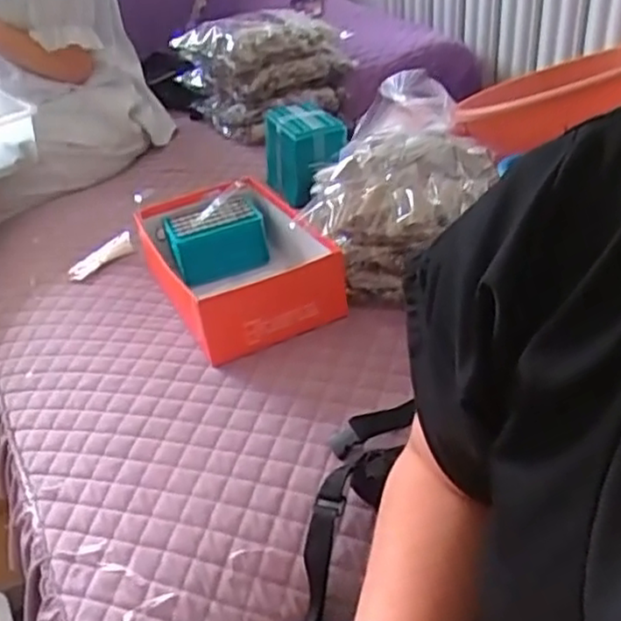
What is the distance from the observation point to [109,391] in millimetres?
861

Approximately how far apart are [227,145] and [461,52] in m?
0.595

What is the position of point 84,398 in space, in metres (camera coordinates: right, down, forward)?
(-0.279, 0.109, 0.858)

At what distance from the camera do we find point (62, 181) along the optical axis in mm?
1412

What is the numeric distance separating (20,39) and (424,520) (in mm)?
1239

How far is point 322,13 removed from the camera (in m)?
1.875

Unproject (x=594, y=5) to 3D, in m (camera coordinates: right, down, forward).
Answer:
(0.537, -0.577, 1.320)

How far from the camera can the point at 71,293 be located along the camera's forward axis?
105.1 centimetres

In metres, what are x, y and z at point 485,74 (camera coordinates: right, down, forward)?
(0.417, -0.560, 1.658)

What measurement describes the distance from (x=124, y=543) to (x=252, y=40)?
1122mm

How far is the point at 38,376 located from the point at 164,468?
0.929 feet

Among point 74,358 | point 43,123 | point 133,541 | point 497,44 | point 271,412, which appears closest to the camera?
point 133,541

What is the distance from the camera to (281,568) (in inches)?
25.78

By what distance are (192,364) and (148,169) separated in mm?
689

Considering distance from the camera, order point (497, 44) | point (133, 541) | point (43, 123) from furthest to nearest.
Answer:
point (497, 44) → point (43, 123) → point (133, 541)

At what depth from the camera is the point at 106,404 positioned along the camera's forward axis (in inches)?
33.25

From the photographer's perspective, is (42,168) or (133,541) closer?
(133,541)

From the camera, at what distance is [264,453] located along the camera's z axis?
75.0 centimetres

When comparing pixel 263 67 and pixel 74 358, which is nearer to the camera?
pixel 74 358

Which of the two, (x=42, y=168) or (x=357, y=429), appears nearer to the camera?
(x=357, y=429)

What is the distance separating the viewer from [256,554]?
66.1cm

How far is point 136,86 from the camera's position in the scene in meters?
1.466

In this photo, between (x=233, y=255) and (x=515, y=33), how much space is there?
94.0cm
